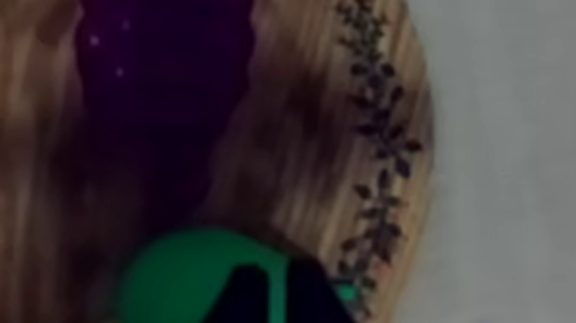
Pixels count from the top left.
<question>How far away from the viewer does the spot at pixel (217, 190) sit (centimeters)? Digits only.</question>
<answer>29.4</answer>
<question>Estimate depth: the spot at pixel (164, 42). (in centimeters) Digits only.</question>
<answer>24.1</answer>
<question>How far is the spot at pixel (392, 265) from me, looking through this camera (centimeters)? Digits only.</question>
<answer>30.2</answer>
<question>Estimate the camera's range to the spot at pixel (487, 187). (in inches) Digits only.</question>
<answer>12.6</answer>
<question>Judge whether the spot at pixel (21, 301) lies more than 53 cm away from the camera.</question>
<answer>No.</answer>
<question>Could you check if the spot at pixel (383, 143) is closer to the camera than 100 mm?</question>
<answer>No.</answer>
